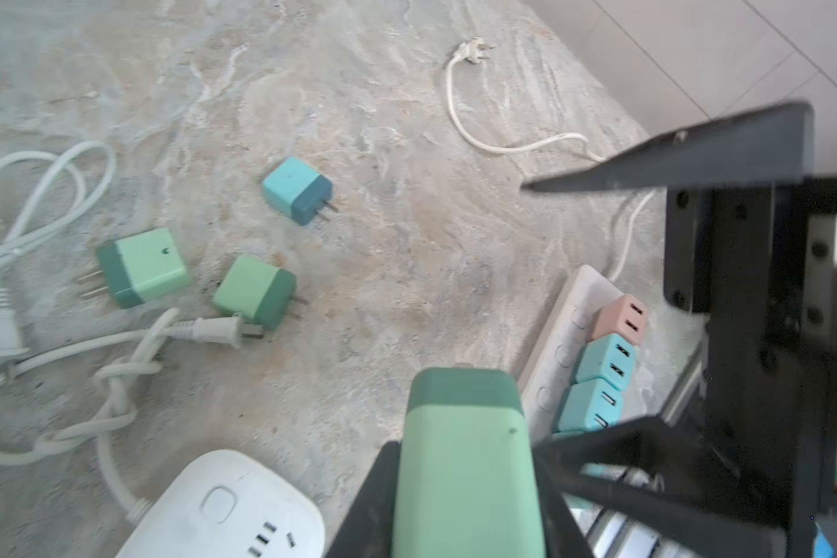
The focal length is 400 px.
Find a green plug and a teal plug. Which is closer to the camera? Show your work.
Green plug: at (465, 461), depth ≈ 6.8 cm
Teal plug: at (297, 191), depth ≈ 34.4 cm
Depths: 6.8 < 34.4
Closer: green plug
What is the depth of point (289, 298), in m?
0.323
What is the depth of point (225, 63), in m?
0.412
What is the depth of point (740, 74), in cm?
55.8
